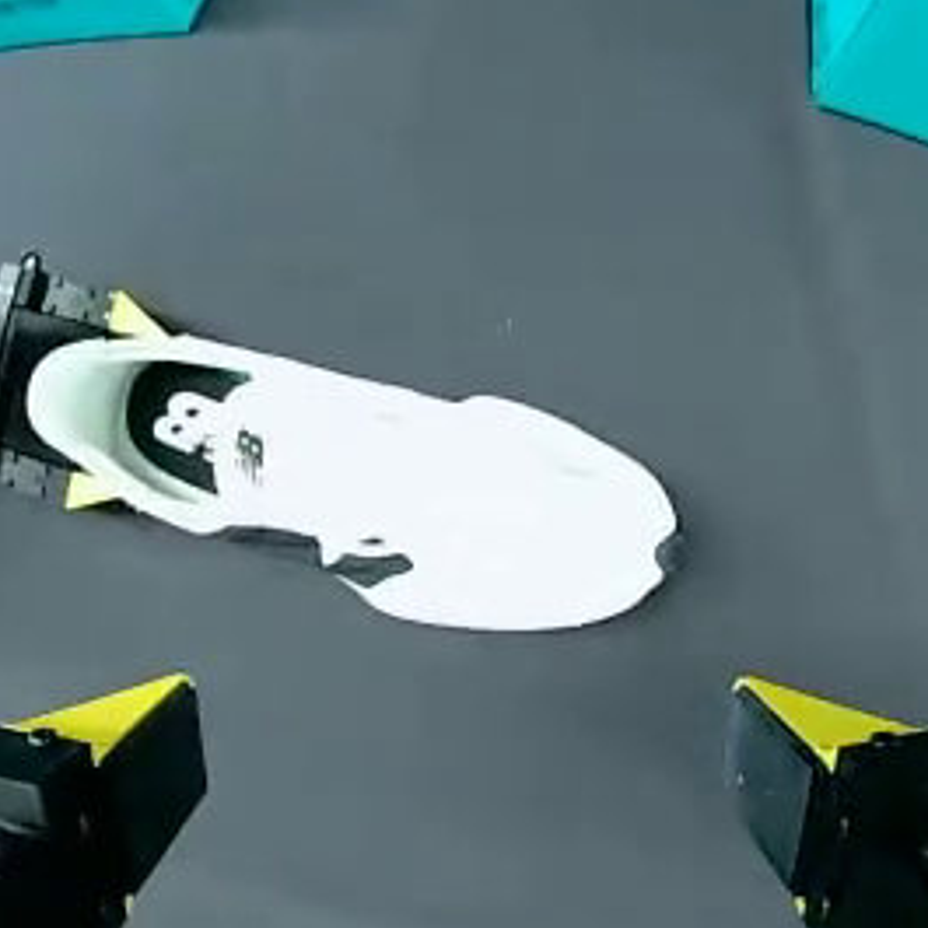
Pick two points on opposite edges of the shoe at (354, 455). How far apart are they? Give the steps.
Actual span ~ 8.4 cm
Edge pixels: (331, 573), (369, 384)
Span in pixels = sqrt((369 - 331)**2 + (573 - 384)**2) = 193 px
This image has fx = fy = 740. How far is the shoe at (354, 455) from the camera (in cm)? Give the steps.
Distance = focal length * actual span / span in pixels = 740 * 8.4 / 193 = 32.2 cm
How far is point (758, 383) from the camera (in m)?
0.361
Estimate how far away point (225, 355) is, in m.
0.313
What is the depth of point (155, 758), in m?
0.084
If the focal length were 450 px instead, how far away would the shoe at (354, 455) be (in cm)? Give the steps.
Distance = focal length * actual span / span in pixels = 450 * 8.4 / 193 = 19.6 cm
